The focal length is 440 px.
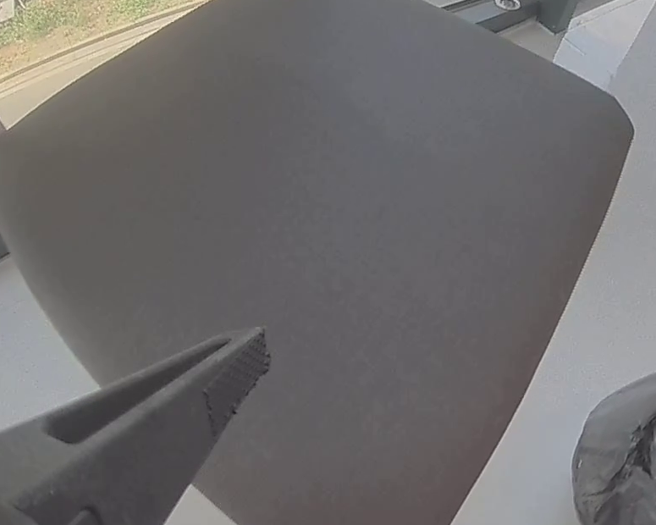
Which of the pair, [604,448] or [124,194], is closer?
[124,194]

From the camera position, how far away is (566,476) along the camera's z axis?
56.6 cm

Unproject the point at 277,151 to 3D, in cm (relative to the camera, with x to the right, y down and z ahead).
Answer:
(-3.4, -6.9, 28.2)

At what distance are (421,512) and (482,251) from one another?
14.0 centimetres

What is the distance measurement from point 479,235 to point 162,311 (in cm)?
18.1

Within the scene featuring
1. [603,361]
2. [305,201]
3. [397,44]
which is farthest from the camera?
[603,361]

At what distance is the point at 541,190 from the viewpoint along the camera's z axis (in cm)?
26.0

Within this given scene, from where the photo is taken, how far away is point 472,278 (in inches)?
9.44

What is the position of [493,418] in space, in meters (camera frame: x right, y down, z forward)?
(0.078, 0.082, 0.214)

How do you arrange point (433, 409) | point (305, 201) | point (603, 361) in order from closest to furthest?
point (433, 409) < point (305, 201) < point (603, 361)

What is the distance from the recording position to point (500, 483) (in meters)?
0.575

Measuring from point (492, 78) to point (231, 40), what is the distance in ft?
0.710

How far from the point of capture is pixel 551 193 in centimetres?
26.0

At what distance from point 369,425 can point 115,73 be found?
306 mm

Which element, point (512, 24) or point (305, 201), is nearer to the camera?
point (305, 201)

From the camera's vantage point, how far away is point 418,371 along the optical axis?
0.222m

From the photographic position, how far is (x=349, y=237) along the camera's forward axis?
255 mm

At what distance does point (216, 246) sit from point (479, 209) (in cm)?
15.5

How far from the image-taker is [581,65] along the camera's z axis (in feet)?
2.979

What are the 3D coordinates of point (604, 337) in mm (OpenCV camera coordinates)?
(434, 148, 640)

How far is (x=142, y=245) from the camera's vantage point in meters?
0.259

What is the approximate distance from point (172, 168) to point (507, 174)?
21.7 centimetres

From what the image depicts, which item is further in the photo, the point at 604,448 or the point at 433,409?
the point at 604,448
